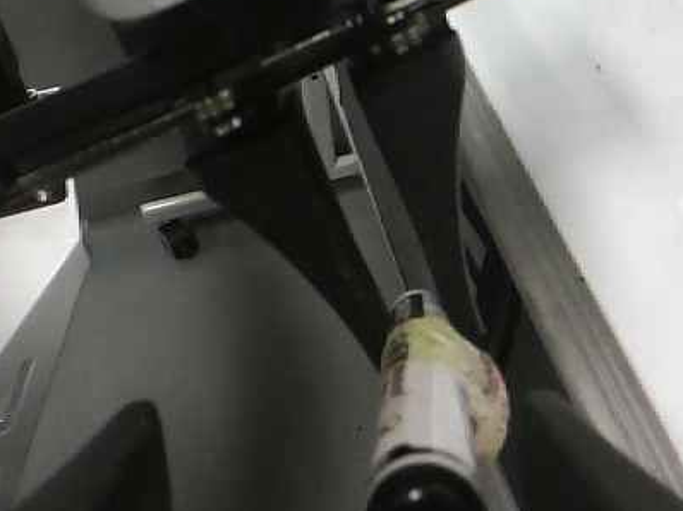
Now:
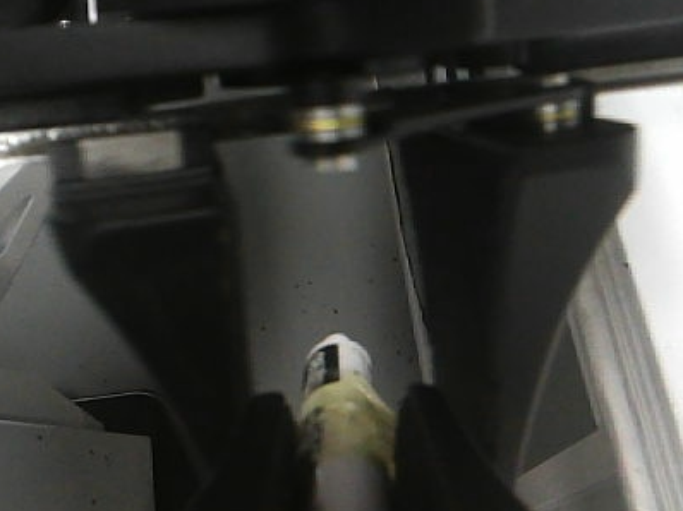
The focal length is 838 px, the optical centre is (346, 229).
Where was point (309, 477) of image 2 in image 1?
on the gripper
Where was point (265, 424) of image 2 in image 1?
on the gripper
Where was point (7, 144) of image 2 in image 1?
moved
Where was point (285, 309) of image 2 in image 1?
[339, 462]
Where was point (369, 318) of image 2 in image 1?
hidden
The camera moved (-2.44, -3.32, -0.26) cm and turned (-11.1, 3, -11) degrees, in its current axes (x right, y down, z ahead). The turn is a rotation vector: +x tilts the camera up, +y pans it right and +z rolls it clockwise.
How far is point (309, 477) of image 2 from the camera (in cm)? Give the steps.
In image 1: it moves with the camera, so can't triangulate
Depth by eye ≈ 10.4 cm
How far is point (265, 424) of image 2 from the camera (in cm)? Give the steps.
In image 1: it moves with the camera, so can't triangulate
Depth by eye ≈ 10.1 cm
